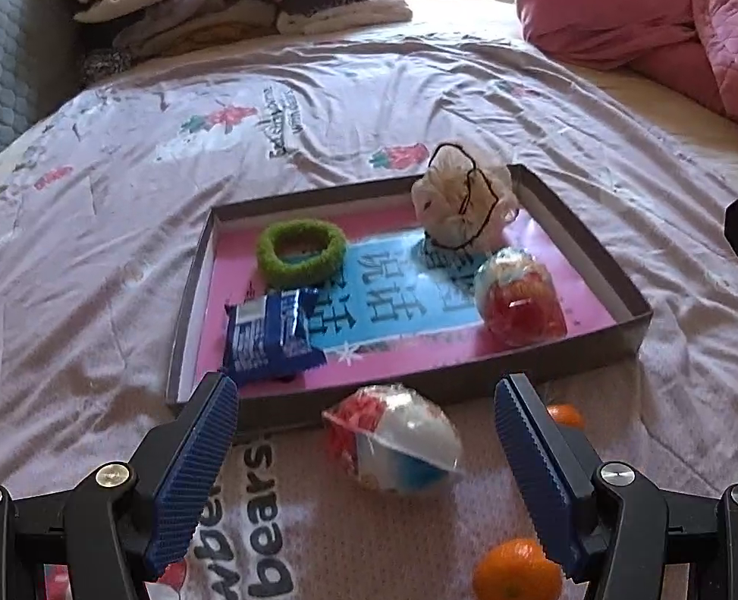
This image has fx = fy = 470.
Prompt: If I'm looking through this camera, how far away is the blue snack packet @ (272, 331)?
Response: About 28.6 cm.

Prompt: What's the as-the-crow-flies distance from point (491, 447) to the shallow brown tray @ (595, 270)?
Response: About 16.8 cm.

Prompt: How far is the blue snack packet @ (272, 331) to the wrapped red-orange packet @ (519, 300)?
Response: They're about 15.0 cm apart.

